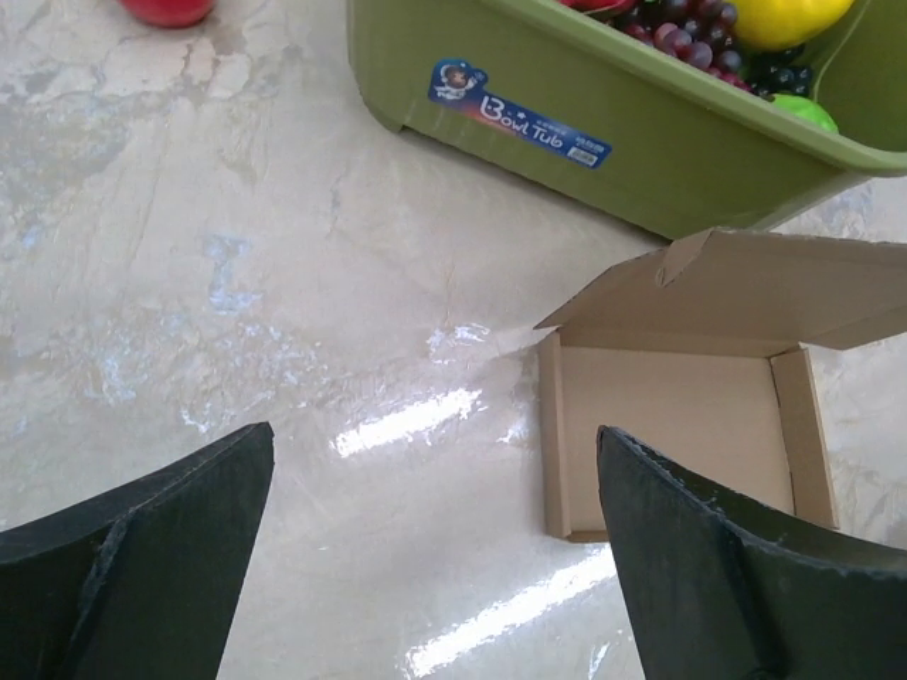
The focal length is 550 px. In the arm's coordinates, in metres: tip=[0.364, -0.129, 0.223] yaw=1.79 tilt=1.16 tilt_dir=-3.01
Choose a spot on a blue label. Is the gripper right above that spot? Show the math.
Blue label: pixel (458, 84)
Spot straight below the gripper: (379, 485)
Error right in the image ~ 0.030 m
Error up in the image ~ 0.229 m
Image right, in the arm's axes = (cos(yaw), sin(yaw)) = (cos(1.79), sin(1.79)) = (-0.217, 0.976)
Image up, in the arm's axes = (-sin(yaw), cos(yaw)) = (-0.976, -0.217)
Move = error right * image right + error up * image up = 0.030 * (-0.217, 0.976) + 0.229 * (-0.976, -0.217) = (-0.230, -0.020) m
New position = tip + move = (0.364, -0.129) + (-0.230, -0.020) = (0.134, -0.149) m
Length of the move = sqrt((-0.230)**2 + (-0.020)**2) = 0.231 m
Lined up (within 0.02 m)? 0.231 >= 0.02, so no
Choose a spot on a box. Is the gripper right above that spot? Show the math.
Box: pixel (678, 350)
Spot straight below the gripper: (379, 485)
Error right in the image ~ 0.216 m
Error up in the image ~ 0.099 m
Image right, in the arm's axes = (cos(yaw), sin(yaw)) = (cos(1.79), sin(1.79)) = (-0.217, 0.976)
Image up, in the arm's axes = (-sin(yaw), cos(yaw)) = (-0.976, -0.217)
Move = error right * image right + error up * image up = 0.216 * (-0.217, 0.976) + 0.099 * (-0.976, -0.217) = (-0.143, 0.189) m
New position = tip + move = (0.364, -0.129) + (-0.143, 0.189) = (0.221, 0.060) m
Length of the move = sqrt((-0.143)**2 + 0.189**2) = 0.237 m
Lined up (within 0.02 m)? 0.237 >= 0.02, so no
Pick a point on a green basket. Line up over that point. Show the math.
Green basket: pixel (703, 156)
Spot straight below the gripper: (379, 485)
Error right in the image ~ 0.170 m
Error up in the image ~ 0.180 m
Image right, in the arm's axes = (cos(yaw), sin(yaw)) = (cos(1.79), sin(1.79)) = (-0.217, 0.976)
Image up, in the arm's axes = (-sin(yaw), cos(yaw)) = (-0.976, -0.217)
Move = error right * image right + error up * image up = 0.170 * (-0.217, 0.976) + 0.180 * (-0.976, -0.217) = (-0.213, 0.127) m
New position = tip + move = (0.364, -0.129) + (-0.213, 0.127) = (0.151, -0.002) m
Length of the move = sqrt((-0.213)**2 + 0.127**2) = 0.248 m
Lined up before moving (within 0.02 m)? 0.248 >= 0.02, so no
